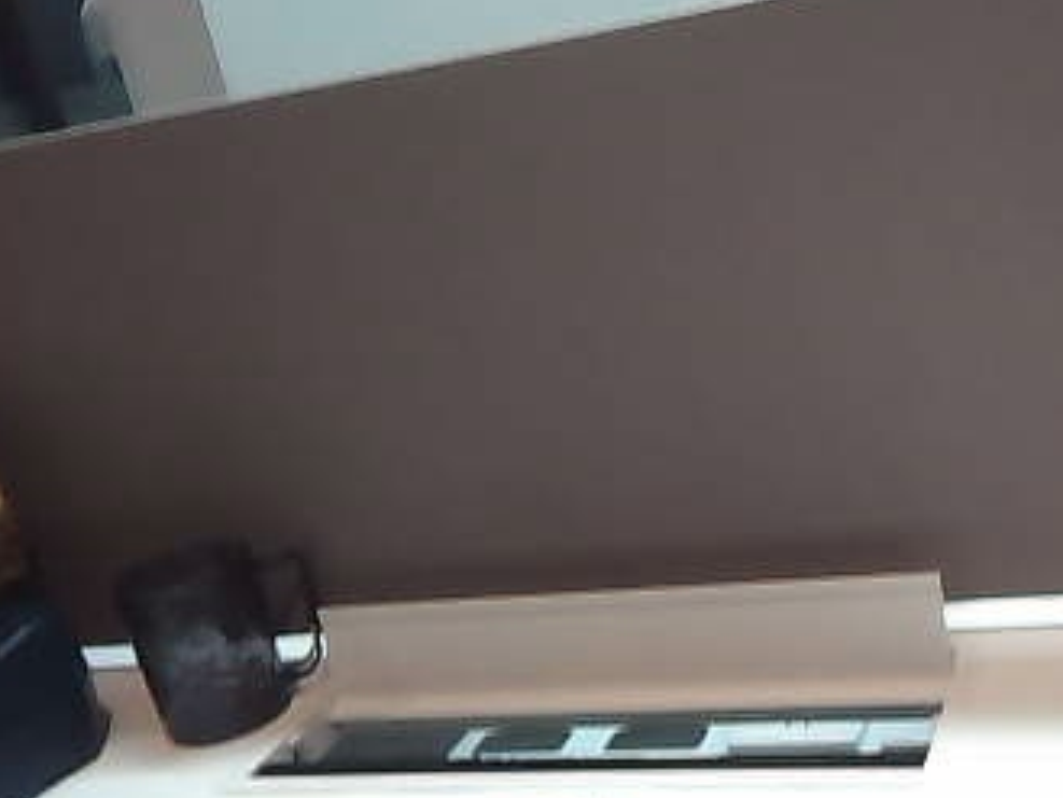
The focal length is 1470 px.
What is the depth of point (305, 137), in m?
0.77
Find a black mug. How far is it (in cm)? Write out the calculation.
Location: (198, 618)
Opposite edges: (198, 544), (258, 725)
Span in pixels = √((258 − 198)² + (725 − 544)²) = 191 px
Real span ≈ 11.1 cm
Depth = focal length × real span ÷ span in pixels = 1470 × 11.1 ÷ 191 = 85.4 cm
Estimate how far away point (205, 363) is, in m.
0.84
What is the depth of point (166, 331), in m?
0.84
